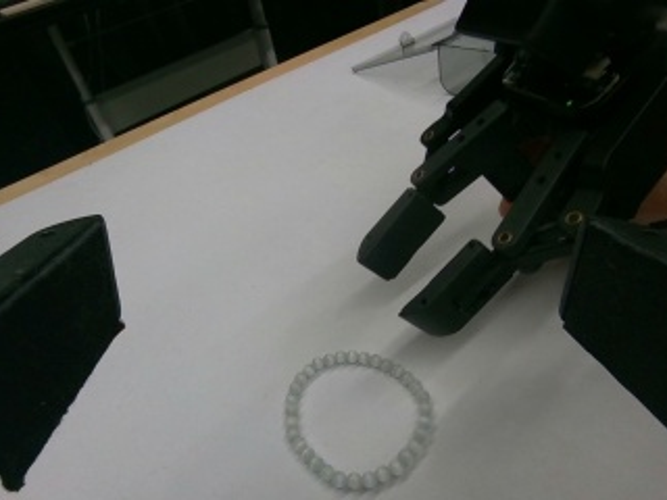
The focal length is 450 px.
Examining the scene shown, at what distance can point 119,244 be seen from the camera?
339 millimetres

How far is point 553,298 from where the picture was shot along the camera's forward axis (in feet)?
0.759

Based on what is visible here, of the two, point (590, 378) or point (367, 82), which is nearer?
point (590, 378)

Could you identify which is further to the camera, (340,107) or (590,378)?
(340,107)

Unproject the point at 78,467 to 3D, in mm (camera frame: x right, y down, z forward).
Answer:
(-119, 102, 203)

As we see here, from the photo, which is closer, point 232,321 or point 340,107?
point 232,321

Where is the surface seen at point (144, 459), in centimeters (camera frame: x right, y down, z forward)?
(-8.7, 9.6, 20.1)

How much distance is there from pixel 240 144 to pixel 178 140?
3.30 inches

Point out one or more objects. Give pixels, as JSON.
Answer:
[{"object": "bracelet", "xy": [359, 436]}]

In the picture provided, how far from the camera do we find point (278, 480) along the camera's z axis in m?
0.185

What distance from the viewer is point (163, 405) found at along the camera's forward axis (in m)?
0.222

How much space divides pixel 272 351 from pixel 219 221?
0.137 metres

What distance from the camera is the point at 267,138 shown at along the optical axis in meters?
0.430

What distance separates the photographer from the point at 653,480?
0.165m

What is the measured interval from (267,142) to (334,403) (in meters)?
0.282

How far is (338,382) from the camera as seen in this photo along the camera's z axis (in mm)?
215

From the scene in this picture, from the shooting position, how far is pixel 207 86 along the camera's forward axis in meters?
1.916

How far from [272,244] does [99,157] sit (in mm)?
336
